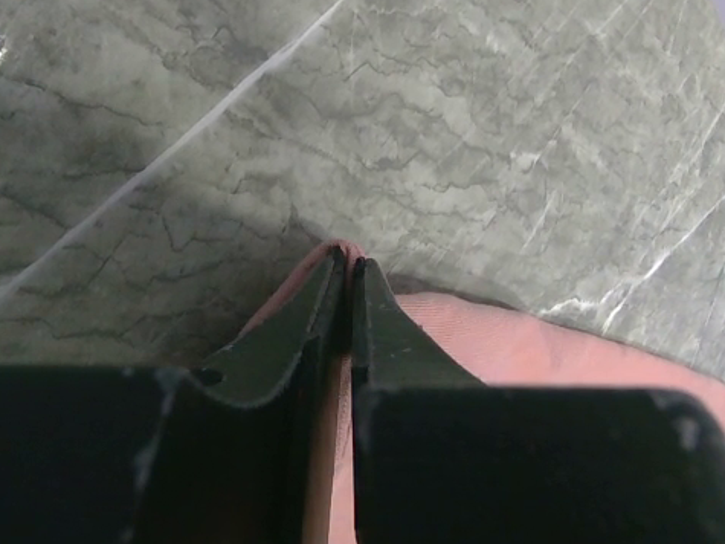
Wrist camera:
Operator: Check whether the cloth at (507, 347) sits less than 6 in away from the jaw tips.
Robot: yes
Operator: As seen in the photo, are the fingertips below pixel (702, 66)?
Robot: yes
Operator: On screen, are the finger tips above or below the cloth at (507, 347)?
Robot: above
